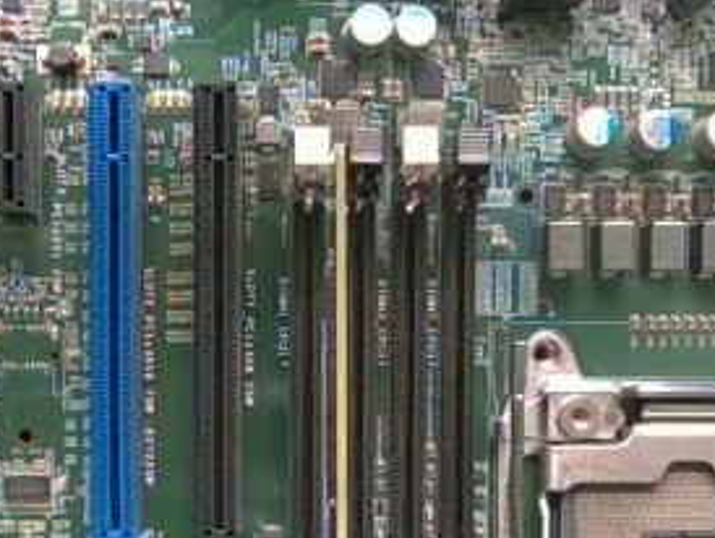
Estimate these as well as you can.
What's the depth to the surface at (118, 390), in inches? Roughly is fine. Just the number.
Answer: 8
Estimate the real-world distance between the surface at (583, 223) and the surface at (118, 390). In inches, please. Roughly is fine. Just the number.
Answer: 4
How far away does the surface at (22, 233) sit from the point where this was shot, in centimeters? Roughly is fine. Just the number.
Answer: 21
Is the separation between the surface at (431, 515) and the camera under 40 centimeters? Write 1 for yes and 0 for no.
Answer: 1
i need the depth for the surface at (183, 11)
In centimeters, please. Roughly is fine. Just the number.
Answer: 21
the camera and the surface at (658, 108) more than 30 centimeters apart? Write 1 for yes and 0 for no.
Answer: 0
